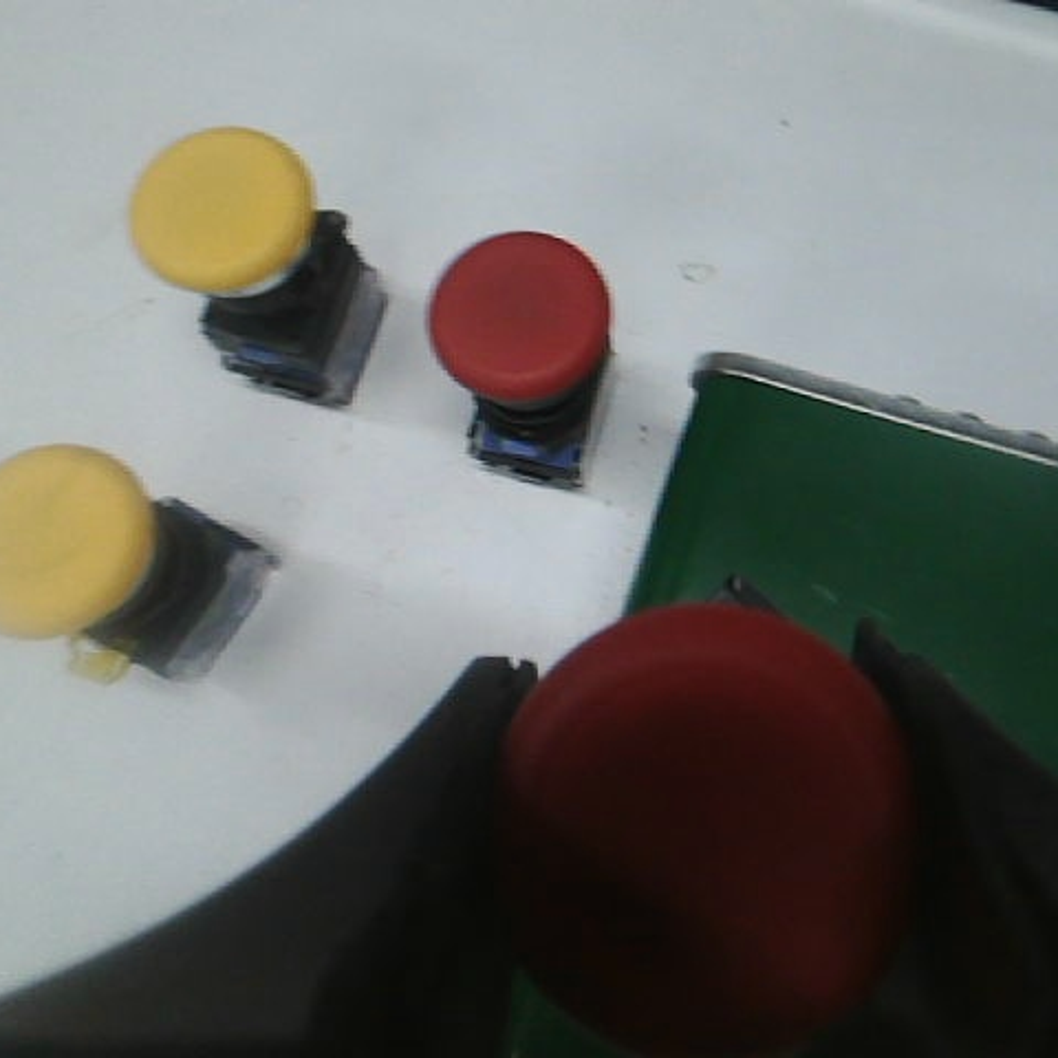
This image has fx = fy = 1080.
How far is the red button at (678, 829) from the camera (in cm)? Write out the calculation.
Actual size ≈ 3.8 cm
Edge pixels: (497, 829), (918, 829)
Apparent size = 918 - 497 = 421 px
Depth = focal length · actual size / apparent size = 1080 · 3.8 / 421 = 9.7 cm
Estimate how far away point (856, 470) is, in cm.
22.1
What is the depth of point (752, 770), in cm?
9.6
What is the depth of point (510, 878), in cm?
9.8
